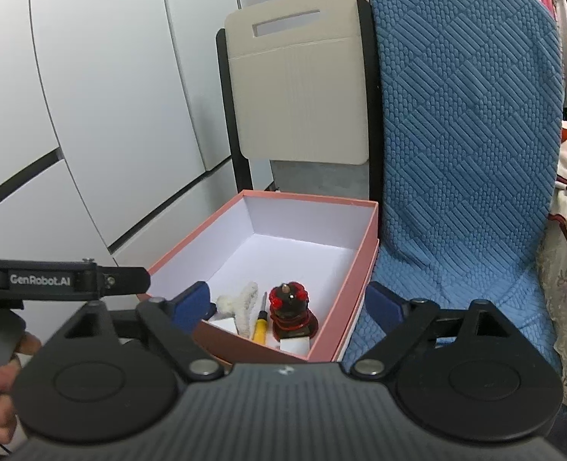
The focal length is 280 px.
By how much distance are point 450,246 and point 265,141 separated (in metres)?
0.412

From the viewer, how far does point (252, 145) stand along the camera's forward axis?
56.8 cm

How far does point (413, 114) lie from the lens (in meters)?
0.409

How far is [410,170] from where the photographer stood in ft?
1.451

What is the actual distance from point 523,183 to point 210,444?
0.556m

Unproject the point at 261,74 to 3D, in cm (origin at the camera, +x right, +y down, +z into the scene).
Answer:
(-4.5, -30.2, 48.9)

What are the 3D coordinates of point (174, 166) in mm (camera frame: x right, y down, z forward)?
(-283, -164, 679)

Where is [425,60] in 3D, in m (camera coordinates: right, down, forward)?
(0.233, -0.281, 0.360)

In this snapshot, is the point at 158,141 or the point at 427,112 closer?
the point at 427,112

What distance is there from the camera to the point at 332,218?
0.536 meters

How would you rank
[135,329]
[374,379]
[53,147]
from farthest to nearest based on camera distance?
1. [53,147]
2. [135,329]
3. [374,379]

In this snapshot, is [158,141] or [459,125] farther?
[158,141]

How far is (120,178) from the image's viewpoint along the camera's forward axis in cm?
54.7

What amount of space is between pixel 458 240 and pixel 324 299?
0.268m

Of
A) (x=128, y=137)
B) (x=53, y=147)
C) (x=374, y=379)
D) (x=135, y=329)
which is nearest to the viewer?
(x=374, y=379)

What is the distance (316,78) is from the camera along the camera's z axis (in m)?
0.448

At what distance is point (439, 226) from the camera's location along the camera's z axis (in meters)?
0.449

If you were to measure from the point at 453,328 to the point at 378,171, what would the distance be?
0.420 meters

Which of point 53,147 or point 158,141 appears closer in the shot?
point 53,147

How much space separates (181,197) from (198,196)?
64 millimetres

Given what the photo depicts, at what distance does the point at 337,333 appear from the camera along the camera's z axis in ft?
1.125

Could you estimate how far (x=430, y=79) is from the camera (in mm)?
376

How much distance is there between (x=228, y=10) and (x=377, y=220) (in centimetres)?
77.9
